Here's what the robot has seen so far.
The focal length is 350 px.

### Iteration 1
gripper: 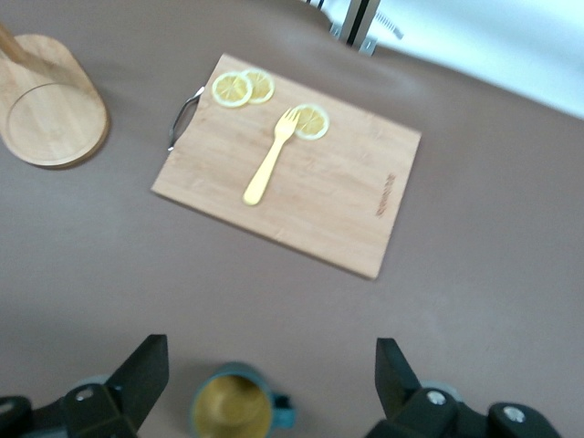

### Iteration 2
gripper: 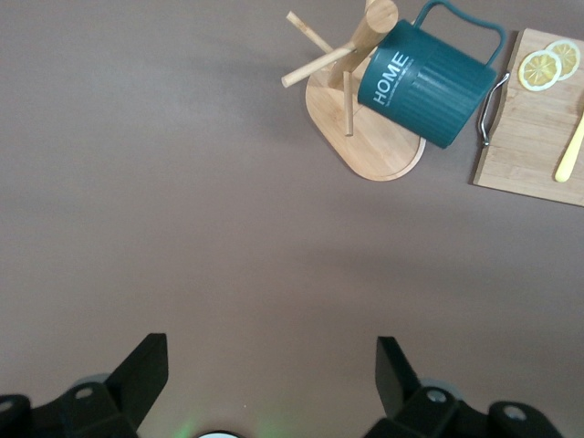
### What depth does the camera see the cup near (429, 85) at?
12 inches

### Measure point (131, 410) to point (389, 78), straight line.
12 inches

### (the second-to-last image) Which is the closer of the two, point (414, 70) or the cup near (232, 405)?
The cup near (232, 405)

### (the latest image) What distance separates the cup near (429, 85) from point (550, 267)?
20 inches

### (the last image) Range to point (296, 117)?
22 inches

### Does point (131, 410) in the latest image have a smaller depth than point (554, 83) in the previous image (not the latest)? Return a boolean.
True

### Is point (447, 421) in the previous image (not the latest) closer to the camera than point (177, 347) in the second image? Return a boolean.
True

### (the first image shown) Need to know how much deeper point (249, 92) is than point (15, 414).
17 inches

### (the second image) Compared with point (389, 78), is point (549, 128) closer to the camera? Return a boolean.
False

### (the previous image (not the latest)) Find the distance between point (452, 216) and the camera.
21 inches

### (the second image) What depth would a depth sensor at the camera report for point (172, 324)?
25 inches

